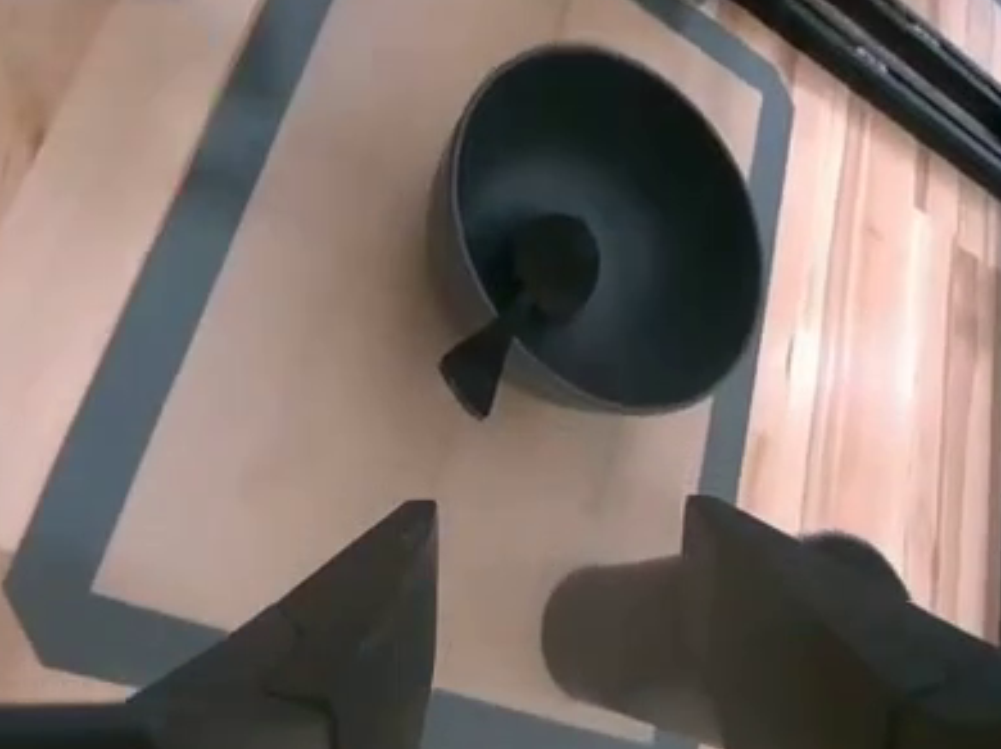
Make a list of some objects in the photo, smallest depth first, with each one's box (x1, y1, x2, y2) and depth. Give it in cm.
- black bowl: [429, 46, 765, 413], 36.9 cm
- black spoon: [439, 215, 601, 421], 37.4 cm

